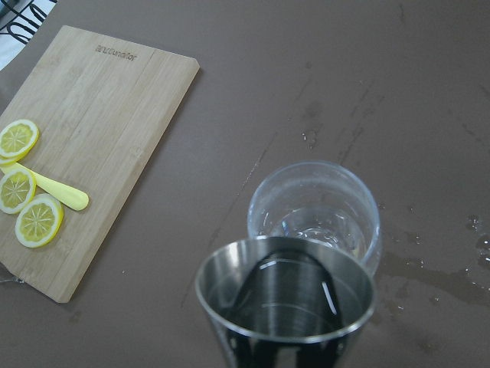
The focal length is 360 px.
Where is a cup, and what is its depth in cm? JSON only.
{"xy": [286, 302], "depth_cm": 20.1}
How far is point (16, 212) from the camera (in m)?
0.423
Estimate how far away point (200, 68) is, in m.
0.468
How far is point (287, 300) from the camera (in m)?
0.201
